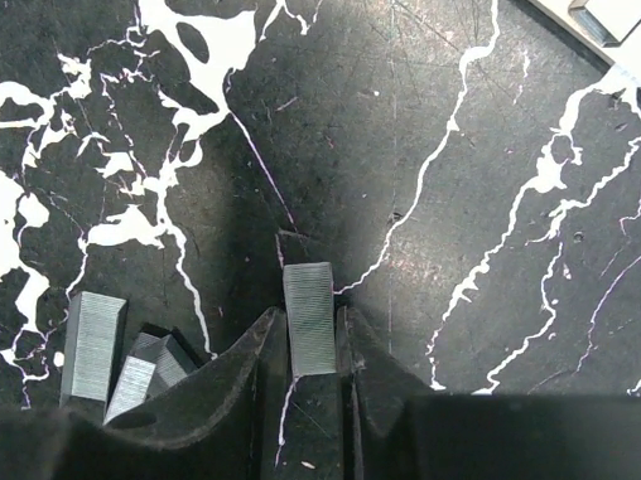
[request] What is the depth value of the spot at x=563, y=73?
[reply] From the lens, the spot at x=563, y=73 is about 13.2 cm away.
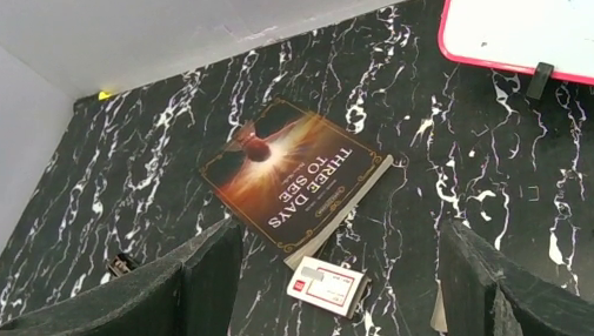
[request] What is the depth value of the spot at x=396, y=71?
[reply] From the lens, the spot at x=396, y=71 is about 56.9 cm away.
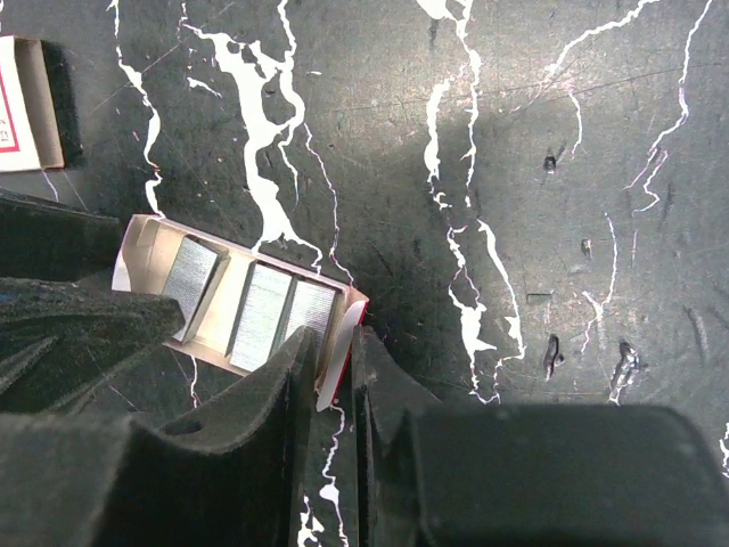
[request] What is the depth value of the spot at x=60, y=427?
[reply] From the lens, the spot at x=60, y=427 is about 3.3 cm away.
